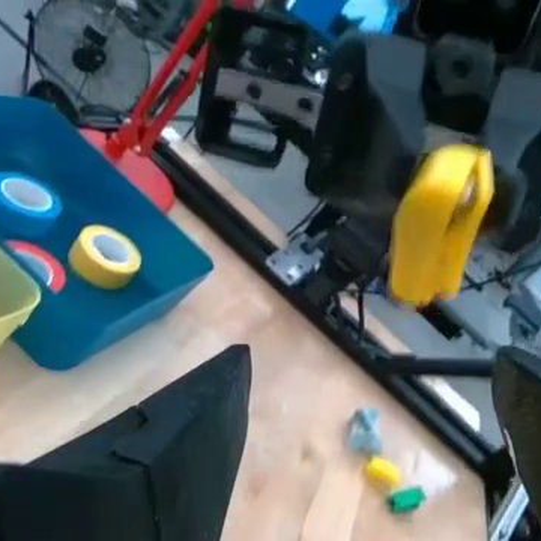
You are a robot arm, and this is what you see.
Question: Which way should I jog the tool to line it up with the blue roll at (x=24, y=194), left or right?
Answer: My answer: left.

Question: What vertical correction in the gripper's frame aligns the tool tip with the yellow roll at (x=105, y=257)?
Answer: It's 8.3 centimetres down in the gripper's frame.

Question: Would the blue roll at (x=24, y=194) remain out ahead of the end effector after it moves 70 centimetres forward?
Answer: no

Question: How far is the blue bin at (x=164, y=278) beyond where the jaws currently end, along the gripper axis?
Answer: It's 37.9 centimetres.

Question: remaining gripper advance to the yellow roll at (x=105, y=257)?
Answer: Approx. 33.4 centimetres.

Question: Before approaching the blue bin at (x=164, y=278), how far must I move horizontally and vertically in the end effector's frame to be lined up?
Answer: Move the gripper 17.8 centimetres left and 12.1 centimetres down.

